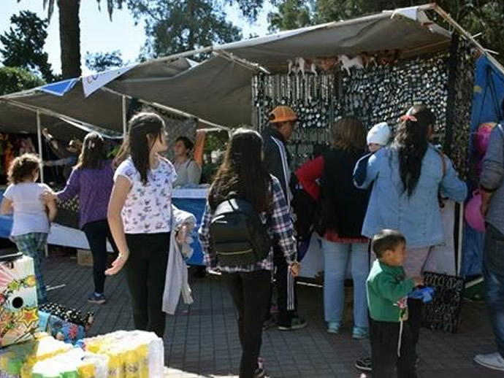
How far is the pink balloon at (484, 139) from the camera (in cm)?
507.4
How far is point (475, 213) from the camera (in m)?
4.66
